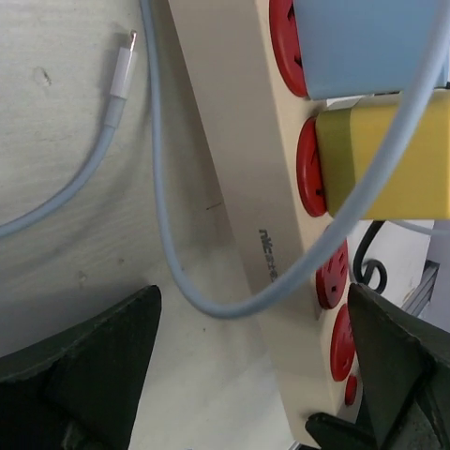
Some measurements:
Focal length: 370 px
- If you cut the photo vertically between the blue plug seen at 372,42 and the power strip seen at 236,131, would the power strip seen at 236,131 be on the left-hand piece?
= yes
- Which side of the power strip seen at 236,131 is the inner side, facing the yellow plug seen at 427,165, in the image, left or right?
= right
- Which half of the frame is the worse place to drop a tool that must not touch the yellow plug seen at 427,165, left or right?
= right
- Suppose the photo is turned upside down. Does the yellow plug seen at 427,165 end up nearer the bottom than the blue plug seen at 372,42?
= no
